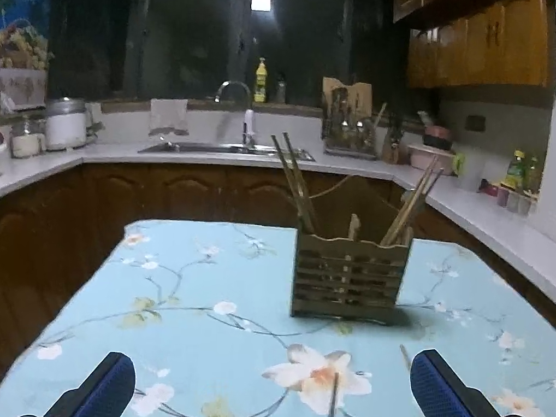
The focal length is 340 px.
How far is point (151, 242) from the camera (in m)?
0.626
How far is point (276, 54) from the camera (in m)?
1.794
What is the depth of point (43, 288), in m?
1.154
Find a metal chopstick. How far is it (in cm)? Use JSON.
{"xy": [332, 410], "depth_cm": 30.1}
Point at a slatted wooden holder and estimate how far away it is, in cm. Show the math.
Location: (341, 276)
Opposite edges: (346, 317), (360, 177)
Size in the image = √((360 - 346)² + (317 - 177)²) = 141 px
Real size ≈ 18.9 cm
Depth = focal length × real size / size in the image = 340 × 18.9 / 141 = 45.6 cm
